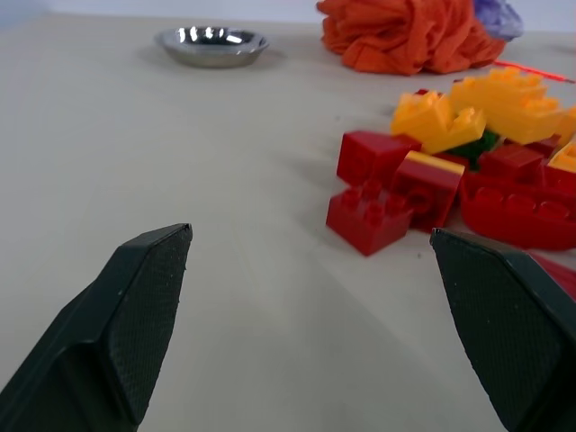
range to the spot at column 230, row 63	0.400 metres.
camera-to-spot at column 345, row 122 distance	0.295 metres.
nearer of the spot at column 531, row 159 and the spot at column 361, row 297	The spot at column 361, row 297.
